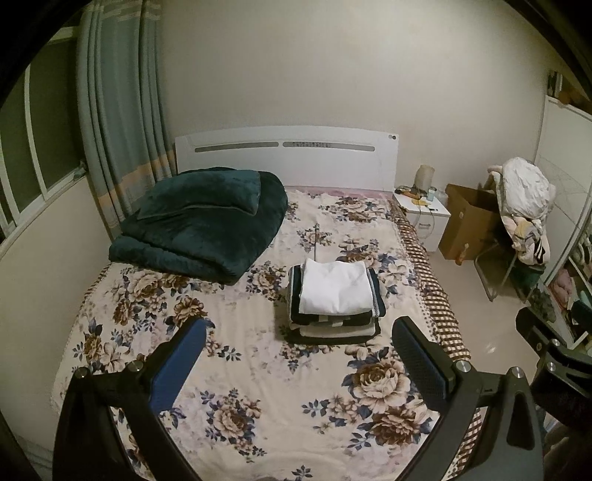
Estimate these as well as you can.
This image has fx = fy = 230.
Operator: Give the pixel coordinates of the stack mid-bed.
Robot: x=229, y=374
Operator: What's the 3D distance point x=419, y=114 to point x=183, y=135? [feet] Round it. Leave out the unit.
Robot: 6
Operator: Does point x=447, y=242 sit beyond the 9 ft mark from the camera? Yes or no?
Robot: No.
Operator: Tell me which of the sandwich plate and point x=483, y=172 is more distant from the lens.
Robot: No sandwich plate in view.
